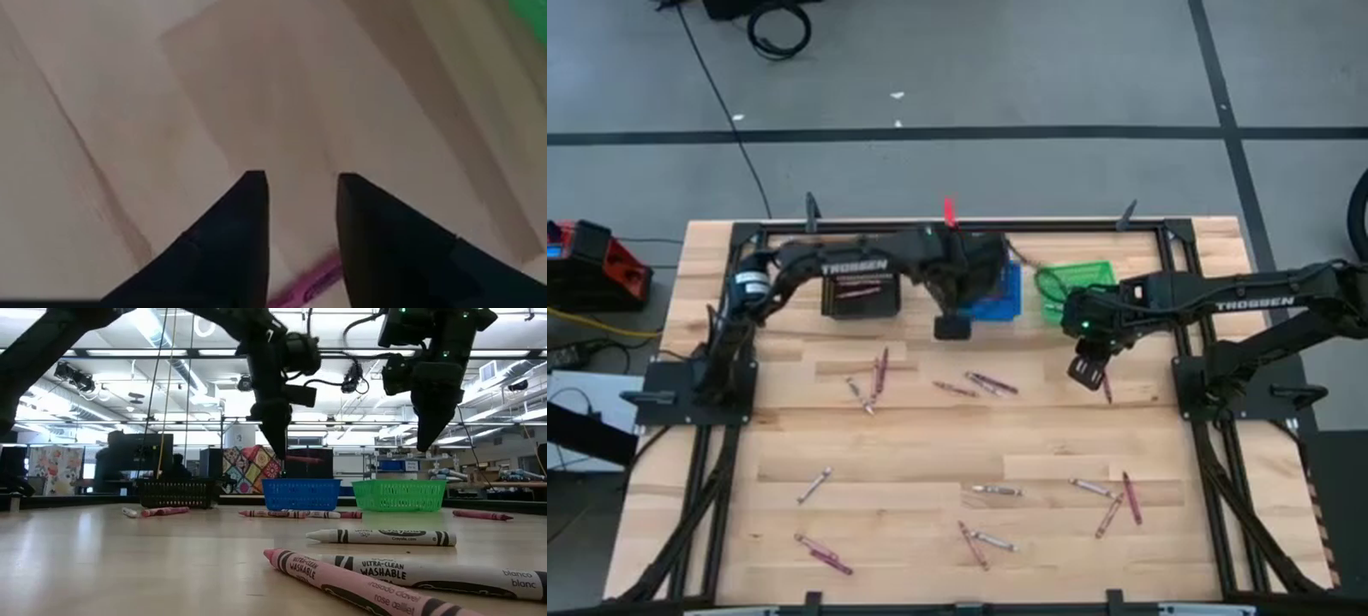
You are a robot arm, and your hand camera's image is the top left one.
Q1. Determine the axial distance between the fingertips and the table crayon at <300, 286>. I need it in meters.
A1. 0.074 meters in the pointing direction.

